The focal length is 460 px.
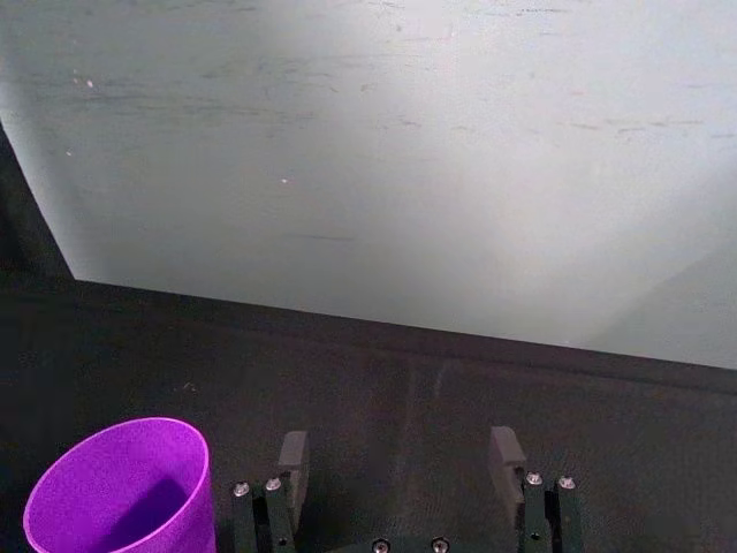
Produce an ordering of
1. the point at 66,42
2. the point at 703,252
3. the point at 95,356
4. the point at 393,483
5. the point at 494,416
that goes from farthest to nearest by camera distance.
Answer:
the point at 66,42 > the point at 703,252 > the point at 95,356 > the point at 494,416 > the point at 393,483

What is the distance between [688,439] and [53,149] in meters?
0.97

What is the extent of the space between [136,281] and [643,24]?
89.6 cm

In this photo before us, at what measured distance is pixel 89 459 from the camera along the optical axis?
0.20m

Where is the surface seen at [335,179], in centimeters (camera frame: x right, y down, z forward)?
(-4.8, -14.7, 68.0)

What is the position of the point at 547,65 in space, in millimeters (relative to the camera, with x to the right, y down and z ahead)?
(218, -258, 546)

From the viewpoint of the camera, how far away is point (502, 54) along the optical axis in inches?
21.80

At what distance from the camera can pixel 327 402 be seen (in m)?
0.33

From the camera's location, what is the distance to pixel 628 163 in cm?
57.3

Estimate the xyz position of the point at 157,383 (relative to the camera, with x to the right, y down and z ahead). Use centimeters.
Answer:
(-16.3, 8.2, 34.9)

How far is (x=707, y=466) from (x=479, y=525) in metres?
0.16

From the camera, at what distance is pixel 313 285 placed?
776mm

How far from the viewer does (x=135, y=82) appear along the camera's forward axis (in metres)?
0.69

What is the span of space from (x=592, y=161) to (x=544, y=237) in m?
0.12

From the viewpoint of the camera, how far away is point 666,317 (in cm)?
65.4

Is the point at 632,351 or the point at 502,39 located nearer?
the point at 502,39

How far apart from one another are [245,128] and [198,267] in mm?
280

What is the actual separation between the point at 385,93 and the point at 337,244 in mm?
240

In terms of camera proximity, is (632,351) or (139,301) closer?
(139,301)

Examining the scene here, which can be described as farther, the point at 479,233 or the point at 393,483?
the point at 479,233

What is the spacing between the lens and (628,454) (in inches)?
11.34

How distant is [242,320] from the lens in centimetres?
41.5

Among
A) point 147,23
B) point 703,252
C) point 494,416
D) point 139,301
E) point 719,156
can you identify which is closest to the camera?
point 494,416
